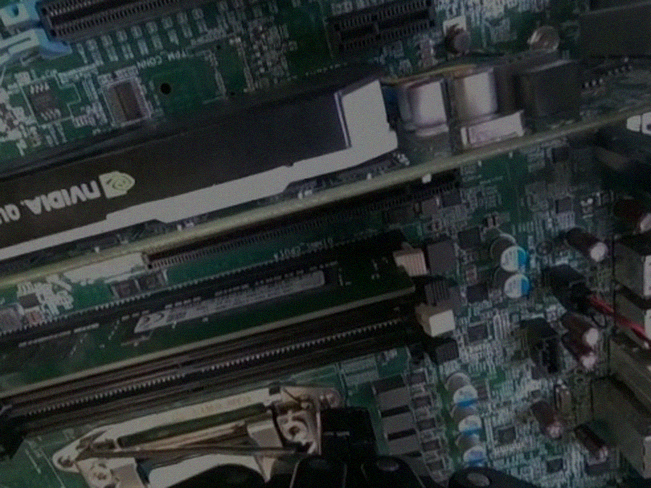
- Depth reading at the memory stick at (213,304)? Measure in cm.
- Around 14 cm.
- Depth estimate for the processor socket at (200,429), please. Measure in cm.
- Around 17 cm.
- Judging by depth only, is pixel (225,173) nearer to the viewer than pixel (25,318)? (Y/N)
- Y.
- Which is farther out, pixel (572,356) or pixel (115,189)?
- Pixel (572,356).
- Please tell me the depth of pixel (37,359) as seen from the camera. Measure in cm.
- Around 14 cm.
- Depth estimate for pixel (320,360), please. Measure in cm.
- Around 16 cm.
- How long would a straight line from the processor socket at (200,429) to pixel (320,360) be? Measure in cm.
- Around 5 cm.
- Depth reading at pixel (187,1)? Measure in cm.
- Around 12 cm.
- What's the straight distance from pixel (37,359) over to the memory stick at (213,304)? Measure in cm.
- Around 5 cm.
